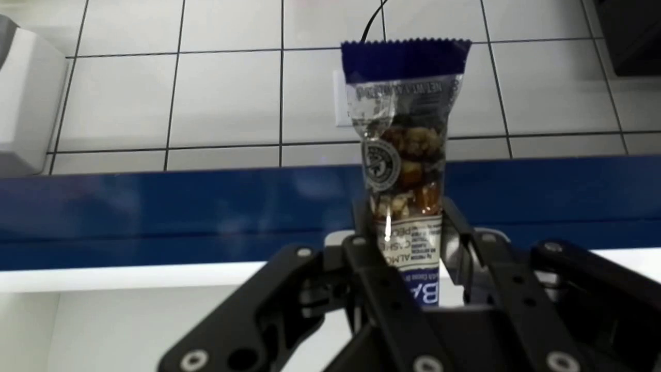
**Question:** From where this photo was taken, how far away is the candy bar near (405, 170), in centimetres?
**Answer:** 14.1 cm

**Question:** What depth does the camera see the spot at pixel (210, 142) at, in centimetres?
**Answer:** 67.4 cm

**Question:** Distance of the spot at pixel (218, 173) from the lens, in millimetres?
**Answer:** 294 mm

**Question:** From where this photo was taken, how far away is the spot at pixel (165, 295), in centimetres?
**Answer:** 56.8 cm

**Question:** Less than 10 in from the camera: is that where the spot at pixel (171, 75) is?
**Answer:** No

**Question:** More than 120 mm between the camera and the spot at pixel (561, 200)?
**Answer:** Yes

